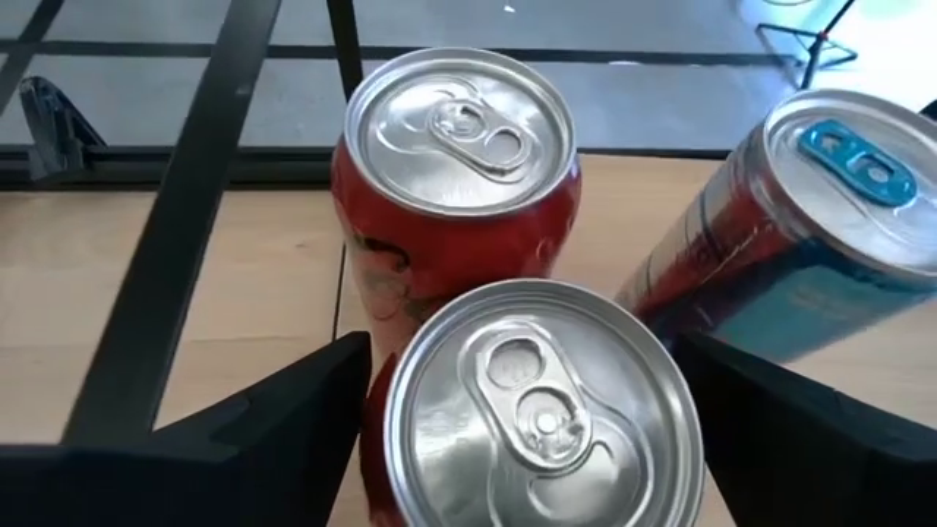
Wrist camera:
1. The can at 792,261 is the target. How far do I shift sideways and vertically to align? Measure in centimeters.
Adjust 6.2 centimeters right and 2.1 centimeters up.
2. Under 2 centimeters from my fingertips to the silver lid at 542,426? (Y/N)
N
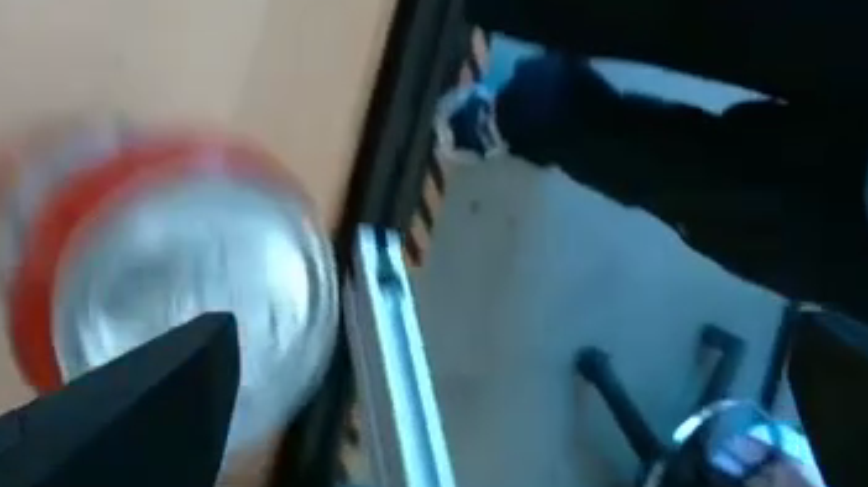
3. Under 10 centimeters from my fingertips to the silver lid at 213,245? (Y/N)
Y
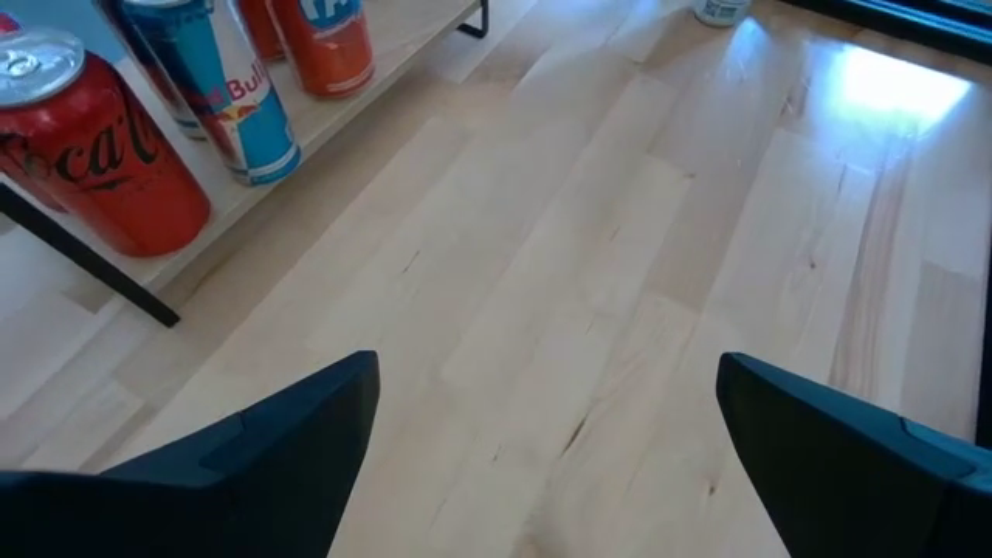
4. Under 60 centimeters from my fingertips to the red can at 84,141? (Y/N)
Y
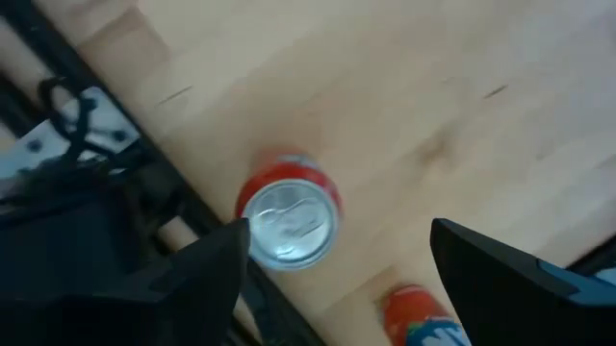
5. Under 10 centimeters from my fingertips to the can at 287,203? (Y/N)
Y
